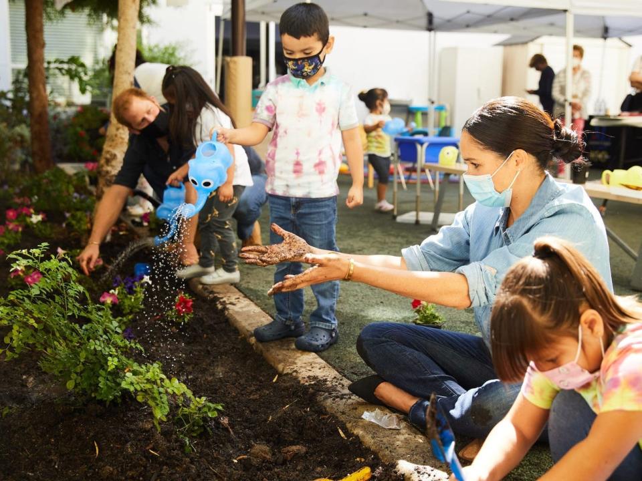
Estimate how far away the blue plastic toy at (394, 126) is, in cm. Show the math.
Endpoints: (382, 128), (406, 128)
True span ≈ 31.3 cm
Span in the image = 406 − 382 = 24 px
Focal length ≈ 710 px
Depth = focal length × true span / span in the image = 710 × 31.3 / 24 = 926.0 cm
